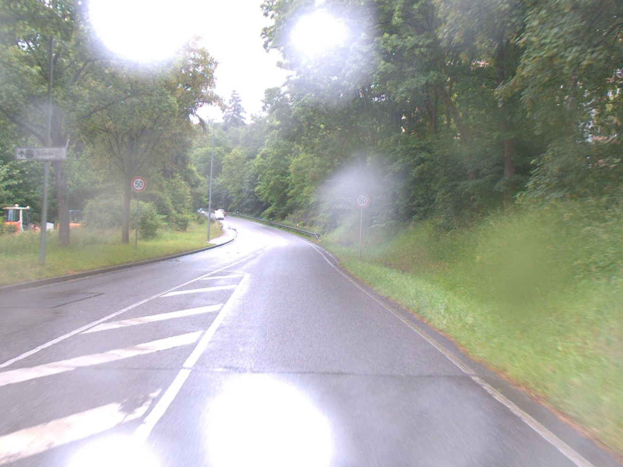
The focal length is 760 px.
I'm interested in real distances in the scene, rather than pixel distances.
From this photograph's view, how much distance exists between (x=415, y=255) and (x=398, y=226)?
1300 cm

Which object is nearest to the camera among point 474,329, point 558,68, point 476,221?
point 474,329

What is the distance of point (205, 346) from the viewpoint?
364 inches

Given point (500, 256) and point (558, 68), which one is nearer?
point (558, 68)

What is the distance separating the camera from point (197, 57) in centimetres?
3646

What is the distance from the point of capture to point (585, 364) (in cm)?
760

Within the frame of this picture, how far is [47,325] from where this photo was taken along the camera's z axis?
1125 cm

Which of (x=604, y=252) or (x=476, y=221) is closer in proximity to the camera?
(x=604, y=252)

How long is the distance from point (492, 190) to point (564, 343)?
67.9 ft

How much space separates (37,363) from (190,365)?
1646 millimetres

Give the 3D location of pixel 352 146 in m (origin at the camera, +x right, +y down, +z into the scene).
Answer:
(3.18, -6.41, 57.99)

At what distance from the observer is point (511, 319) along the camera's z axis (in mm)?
11174

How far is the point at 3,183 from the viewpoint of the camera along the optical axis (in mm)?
55975

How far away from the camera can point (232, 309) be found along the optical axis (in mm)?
13440

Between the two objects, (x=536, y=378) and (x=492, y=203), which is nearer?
(x=536, y=378)

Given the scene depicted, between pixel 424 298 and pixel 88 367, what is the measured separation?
7378 mm

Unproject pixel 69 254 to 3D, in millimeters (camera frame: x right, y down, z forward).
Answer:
(-7617, 621, 23740)

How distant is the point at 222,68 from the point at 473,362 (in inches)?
1165

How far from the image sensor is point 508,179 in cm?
2698

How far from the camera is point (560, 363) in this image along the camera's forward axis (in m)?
7.68

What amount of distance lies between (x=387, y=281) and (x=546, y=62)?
6.30 m

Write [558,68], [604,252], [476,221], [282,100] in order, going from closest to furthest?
[604,252] < [558,68] < [476,221] < [282,100]

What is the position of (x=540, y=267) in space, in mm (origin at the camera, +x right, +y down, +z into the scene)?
(5199, 737, 17186)
